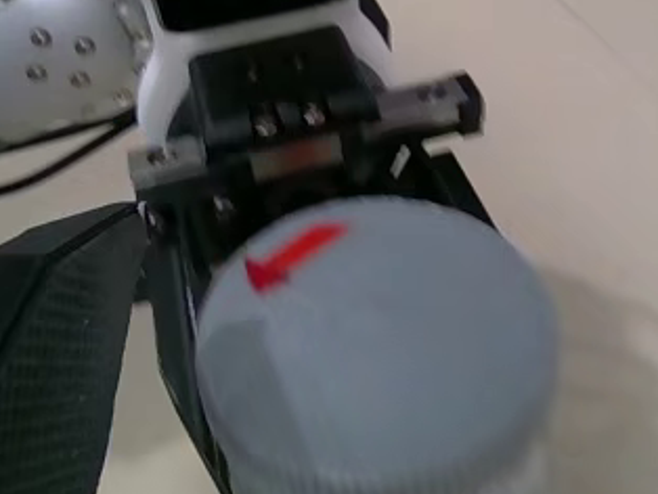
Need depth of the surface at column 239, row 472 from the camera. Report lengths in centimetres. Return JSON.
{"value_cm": 11.1}
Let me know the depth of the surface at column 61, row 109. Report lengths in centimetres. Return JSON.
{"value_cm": 24.3}
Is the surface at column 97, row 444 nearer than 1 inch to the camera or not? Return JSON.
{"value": false}
